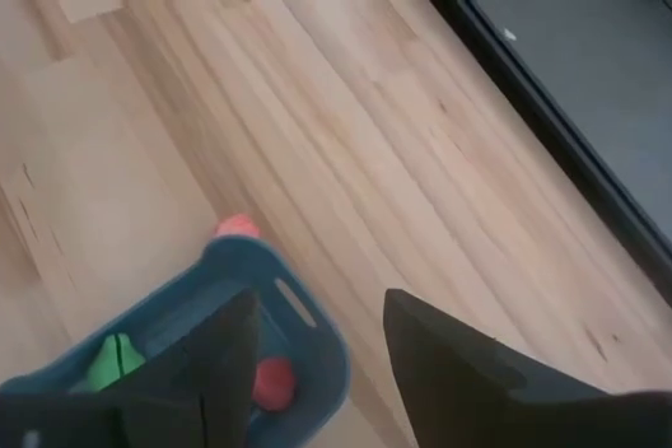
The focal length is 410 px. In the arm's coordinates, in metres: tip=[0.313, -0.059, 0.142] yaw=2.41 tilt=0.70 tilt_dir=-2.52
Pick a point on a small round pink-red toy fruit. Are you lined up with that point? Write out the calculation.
Small round pink-red toy fruit: pixel (275, 381)
Going straight down, the gripper lands at: (260, 340)
Gap right in the image ≈ 0.007 m
Gap up in the image ≈ -0.023 m
Image right, in the arm's axes = (cos(yaw), sin(yaw)) = (cos(2.41), sin(2.41)) = (-0.744, 0.668)
Image up, in the arm's axes = (-sin(yaw), cos(yaw)) = (-0.668, -0.744)
Move = gap right * image right + gap up * image up = 0.007 * (-0.744, 0.668) + (-0.023) * (-0.668, -0.744) = (0.010, 0.022) m
Goal = tip + move = (0.313, -0.059) + (0.010, 0.022) = (0.323, -0.037) m
Length of the move = sqrt(0.010^2 + 0.022^2) = 0.024 m
Lined up (within 0.02 m)? 0.024 >= 0.02, so no
